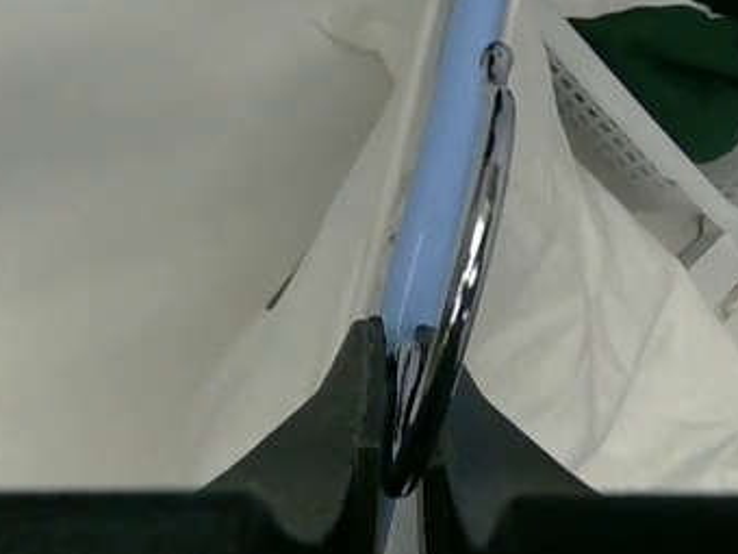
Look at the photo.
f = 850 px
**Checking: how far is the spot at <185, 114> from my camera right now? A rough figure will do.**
about 433 millimeters

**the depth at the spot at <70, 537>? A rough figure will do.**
about 34 millimeters

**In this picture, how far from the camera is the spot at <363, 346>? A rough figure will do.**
about 128 millimeters

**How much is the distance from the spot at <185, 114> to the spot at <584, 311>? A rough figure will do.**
about 230 millimeters

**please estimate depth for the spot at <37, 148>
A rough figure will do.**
about 407 millimeters

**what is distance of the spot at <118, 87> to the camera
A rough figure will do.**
about 425 millimeters

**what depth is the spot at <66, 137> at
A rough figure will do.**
about 413 millimeters

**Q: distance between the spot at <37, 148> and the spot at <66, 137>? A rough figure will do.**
about 14 millimeters

